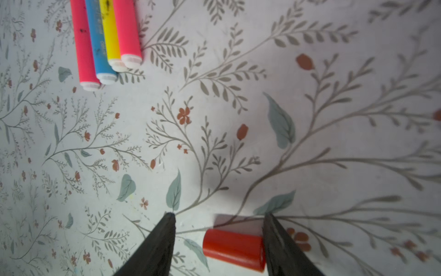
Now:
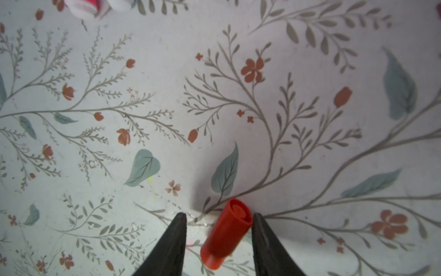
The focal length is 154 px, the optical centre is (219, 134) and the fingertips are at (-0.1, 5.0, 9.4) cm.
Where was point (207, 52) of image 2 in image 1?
[157, 105]
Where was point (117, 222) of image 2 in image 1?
[114, 229]
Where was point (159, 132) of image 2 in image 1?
[134, 161]
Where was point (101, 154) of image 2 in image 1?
[104, 177]
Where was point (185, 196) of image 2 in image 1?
[151, 209]
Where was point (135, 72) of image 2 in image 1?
[120, 121]
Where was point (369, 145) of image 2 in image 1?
[267, 170]
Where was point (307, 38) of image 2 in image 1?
[213, 91]
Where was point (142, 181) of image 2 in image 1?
[126, 198]
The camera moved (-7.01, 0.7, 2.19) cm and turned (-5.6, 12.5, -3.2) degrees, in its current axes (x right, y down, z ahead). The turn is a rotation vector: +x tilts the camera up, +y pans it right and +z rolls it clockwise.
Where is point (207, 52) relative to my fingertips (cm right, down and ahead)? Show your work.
Match in image 1: (157, 105)
Lens distortion: small
Corrected for the turn = (157, 105) rotated by (5.6, -12.5, 3.2) degrees = (114, 79)
Parallax in x = 114 - 207 = -93 px
Pixels from centre = 114 - 219 = -105 px
Depth = (focal length * move right - pixels from centre * move ahead) / parallax = (154 * (-7.01) - (-105) * 2.19) / (-93) = (-1079.54 - (-229.95)) / (-93) = -849.59 / (-93) = 9.1 cm
Right of the camera ≈ -0.7 cm
Down from the camera ≈ -4.6 cm
Offset = (right, down, depth) - fingertips = (-0.7, -4.6, 9.1) - (-0.1, 5.0, 9.4) = (-0.6, -9.6, -0.3) cm
Is that point where the fingertips would close? no
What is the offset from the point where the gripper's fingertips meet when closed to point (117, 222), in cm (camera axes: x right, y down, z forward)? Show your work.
Match in image 1: (114, 229)
Lens distortion: small
Corrected for the turn = (114, 229) rotated by (5.6, -12.5, 3.2) degrees = (58, 218)
Parallax in x = 58 - 117 = -59 px
Pixels from centre = 58 - 219 = -161 px
Depth = (focal length * move right - pixels from centre * move ahead) / parallax = (154 * (-7.01) - (-161) * 2.19) / (-59) = (-1079.54 - (-352.59)) / (-59) = -726.95 / (-59) = 12.3 cm
Right of the camera ≈ -8.1 cm
Down from the camera ≈ 6.6 cm
Offset = (right, down, depth) - fingertips = (-8.1, 6.6, 12.3) - (-0.1, 5.0, 9.4) = (-8.0, 1.6, 2.9) cm
Is that point where the fingertips would close? no
